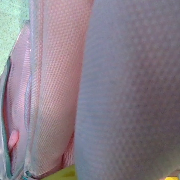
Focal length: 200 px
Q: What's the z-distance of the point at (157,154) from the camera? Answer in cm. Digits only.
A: 5
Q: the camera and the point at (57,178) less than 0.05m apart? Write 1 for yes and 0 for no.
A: 0
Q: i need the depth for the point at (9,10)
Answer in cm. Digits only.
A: 46
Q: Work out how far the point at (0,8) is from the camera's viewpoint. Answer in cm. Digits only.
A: 49
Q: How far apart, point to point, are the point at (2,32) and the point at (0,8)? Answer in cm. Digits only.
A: 6
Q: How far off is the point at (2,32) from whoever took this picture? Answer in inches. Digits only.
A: 19
